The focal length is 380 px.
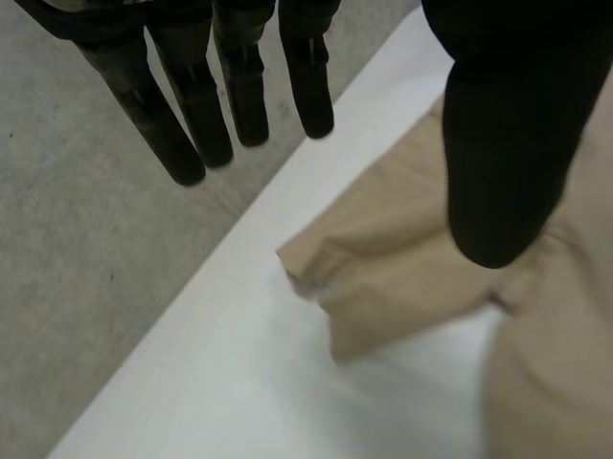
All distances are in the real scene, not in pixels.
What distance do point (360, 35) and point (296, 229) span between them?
1.743ft

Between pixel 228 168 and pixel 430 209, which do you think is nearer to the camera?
pixel 430 209

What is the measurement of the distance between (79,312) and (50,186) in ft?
0.607

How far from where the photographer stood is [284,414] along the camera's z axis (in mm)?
286

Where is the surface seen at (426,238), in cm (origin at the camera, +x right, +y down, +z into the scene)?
(10.3, 0.5, 32.3)

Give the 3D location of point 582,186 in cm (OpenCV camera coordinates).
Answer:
(18.7, -3.1, 25.2)

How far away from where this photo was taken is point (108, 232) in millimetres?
559

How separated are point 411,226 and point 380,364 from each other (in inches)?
5.23

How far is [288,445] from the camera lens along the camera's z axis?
0.858 ft

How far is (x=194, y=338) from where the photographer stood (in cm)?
48.0

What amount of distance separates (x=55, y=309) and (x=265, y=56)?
0.535 m

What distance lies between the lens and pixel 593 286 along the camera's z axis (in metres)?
0.207

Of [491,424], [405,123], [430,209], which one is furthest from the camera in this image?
[405,123]

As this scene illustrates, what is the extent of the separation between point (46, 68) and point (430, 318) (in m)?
0.558

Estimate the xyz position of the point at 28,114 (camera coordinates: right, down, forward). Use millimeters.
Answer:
(-363, -155, 485)

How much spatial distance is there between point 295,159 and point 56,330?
0.465 meters

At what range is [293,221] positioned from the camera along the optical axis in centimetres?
52.2

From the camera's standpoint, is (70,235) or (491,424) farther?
(70,235)

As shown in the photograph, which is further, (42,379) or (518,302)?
(42,379)

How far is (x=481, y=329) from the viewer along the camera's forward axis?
22.7cm

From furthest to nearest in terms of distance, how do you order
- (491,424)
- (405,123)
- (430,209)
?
(405,123), (430,209), (491,424)

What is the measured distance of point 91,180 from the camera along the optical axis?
21.15 inches

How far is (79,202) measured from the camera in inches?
20.94
